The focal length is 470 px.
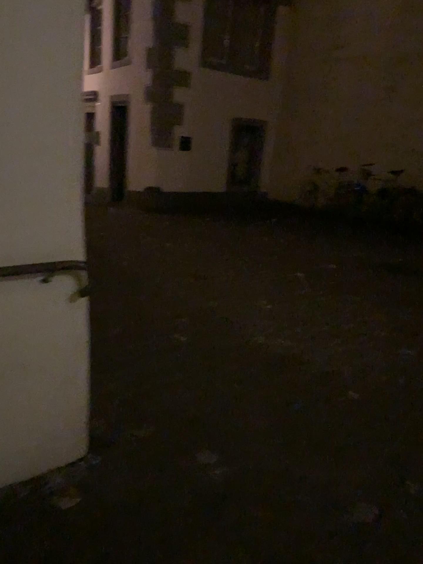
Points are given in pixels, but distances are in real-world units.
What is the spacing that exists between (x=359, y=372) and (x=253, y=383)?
73 centimetres

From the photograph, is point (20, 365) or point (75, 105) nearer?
point (75, 105)

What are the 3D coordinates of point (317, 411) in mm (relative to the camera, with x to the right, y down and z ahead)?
(552, 706, 2422)

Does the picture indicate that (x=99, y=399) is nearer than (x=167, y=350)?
Yes

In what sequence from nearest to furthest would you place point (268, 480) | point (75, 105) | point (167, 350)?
1. point (75, 105)
2. point (268, 480)
3. point (167, 350)

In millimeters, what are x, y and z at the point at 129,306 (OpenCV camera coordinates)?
(-635, 239, 3676)

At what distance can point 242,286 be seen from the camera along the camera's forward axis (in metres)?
4.48

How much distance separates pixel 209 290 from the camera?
4266mm

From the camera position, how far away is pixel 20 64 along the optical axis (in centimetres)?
144

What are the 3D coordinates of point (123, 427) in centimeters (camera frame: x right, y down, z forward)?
(-40, 70, 216)

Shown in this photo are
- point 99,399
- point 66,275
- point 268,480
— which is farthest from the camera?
point 99,399

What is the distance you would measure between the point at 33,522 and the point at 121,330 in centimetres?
160

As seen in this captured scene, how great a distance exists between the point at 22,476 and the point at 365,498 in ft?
4.46

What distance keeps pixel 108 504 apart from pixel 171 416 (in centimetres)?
60

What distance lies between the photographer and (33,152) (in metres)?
1.53

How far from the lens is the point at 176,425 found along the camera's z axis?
2209 millimetres

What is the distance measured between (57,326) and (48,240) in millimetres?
330

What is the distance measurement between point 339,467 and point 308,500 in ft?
0.87

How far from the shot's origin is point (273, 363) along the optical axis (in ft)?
9.68

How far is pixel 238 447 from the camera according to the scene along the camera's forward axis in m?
2.09

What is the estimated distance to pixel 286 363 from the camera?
9.73 ft

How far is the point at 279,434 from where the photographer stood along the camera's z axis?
2.21 m

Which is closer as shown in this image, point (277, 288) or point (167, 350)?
point (167, 350)
